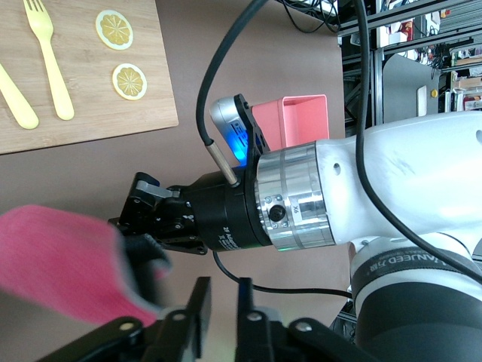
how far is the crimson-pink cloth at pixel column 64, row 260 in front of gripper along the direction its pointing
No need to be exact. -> About 6cm.
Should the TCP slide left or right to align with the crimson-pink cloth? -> Left.
